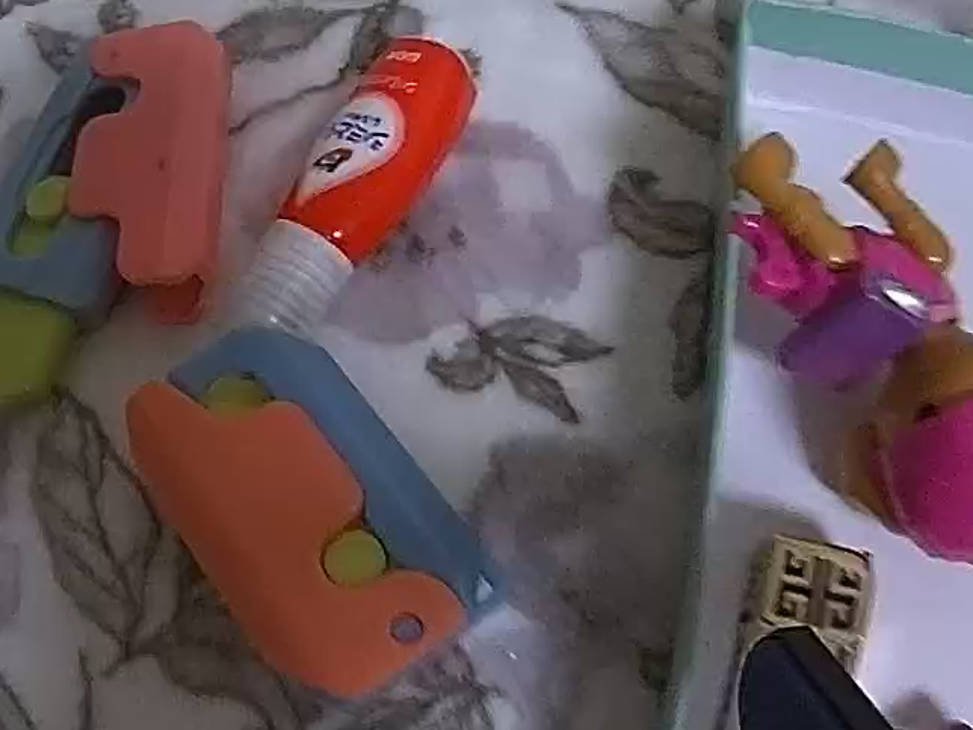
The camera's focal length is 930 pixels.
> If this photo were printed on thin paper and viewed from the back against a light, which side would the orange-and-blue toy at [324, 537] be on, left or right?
Right
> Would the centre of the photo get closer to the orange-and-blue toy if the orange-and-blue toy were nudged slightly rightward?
Yes
